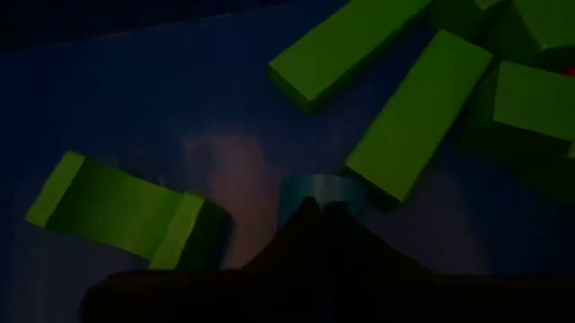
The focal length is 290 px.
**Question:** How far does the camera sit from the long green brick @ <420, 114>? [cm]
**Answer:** 11.3 centimeters

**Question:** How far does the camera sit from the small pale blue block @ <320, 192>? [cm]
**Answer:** 10.3 centimeters

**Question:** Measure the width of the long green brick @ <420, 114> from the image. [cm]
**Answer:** 2.5 centimeters

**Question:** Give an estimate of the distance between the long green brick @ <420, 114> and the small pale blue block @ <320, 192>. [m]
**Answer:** 0.051 meters

